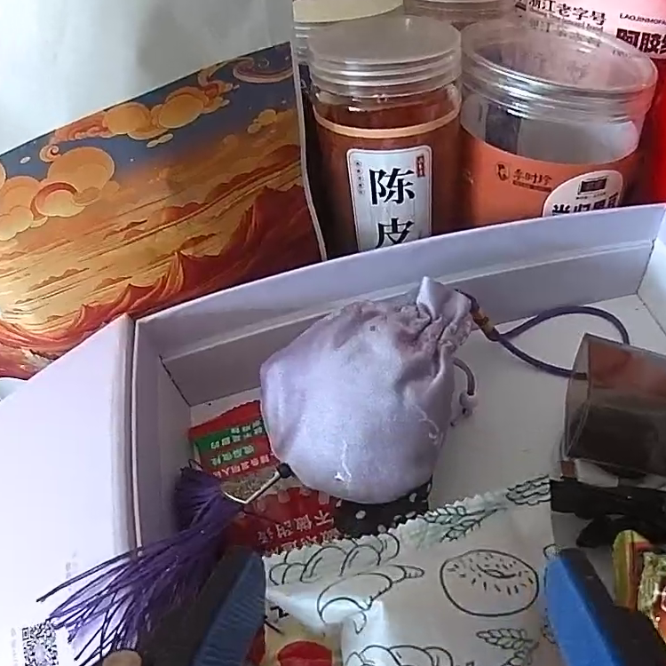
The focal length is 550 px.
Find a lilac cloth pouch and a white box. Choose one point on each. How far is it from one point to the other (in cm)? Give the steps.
Lilac cloth pouch: at (362, 397), depth ≈ 15.5 cm
White box: at (67, 472), depth ≈ 15.1 cm
Offset across the image ≈ 10.0 cm
Depth offset = 15.5 − 15.1 = 0.4 cm
Distance = √(offset across the image² + depth offset²) = √(10.0² + 0.4²) = 10.0 cm
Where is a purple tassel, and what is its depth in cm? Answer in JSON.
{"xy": [115, 601], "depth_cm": 12.3}
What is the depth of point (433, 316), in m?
0.170
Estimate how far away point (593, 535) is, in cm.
17.5
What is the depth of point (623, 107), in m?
0.179
